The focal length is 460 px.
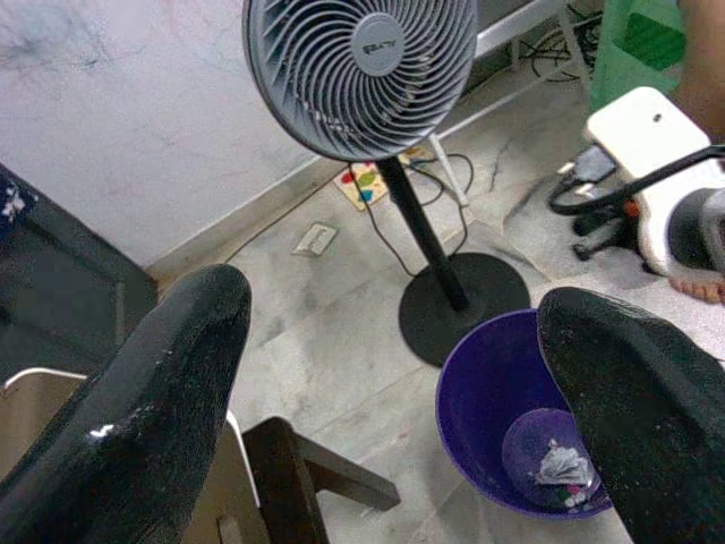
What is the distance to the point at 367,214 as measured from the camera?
4.214 ft

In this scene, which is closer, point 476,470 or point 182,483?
point 182,483

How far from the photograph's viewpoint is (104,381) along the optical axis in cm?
5.9

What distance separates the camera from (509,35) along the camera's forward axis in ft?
3.02

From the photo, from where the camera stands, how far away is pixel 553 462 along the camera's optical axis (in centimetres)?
76.0

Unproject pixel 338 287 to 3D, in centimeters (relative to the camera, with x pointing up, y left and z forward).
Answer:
(-3.5, 7.1, 118.8)

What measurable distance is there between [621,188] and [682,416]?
20.0 cm

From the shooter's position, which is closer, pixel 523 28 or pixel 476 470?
pixel 476 470

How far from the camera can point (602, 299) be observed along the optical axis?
8.8 centimetres

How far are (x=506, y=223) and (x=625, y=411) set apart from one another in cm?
107.8

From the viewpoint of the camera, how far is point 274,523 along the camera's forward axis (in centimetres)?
49.9

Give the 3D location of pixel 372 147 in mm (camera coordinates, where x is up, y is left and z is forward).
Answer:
(148, -7, 545)

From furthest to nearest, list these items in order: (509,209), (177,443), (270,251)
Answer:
1. (270,251)
2. (509,209)
3. (177,443)

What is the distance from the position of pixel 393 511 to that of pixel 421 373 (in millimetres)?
270

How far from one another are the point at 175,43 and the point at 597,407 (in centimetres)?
125.8

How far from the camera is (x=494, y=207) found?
44.87 inches

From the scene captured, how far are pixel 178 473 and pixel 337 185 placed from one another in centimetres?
136.6

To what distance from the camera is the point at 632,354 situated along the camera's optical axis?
7.2 cm

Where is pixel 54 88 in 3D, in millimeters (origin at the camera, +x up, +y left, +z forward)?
(427, 717, 1059)

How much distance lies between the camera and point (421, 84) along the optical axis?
0.53 meters

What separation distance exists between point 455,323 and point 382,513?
0.40m

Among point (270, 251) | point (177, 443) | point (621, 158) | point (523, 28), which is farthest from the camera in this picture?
point (270, 251)

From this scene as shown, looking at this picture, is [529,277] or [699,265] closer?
[699,265]
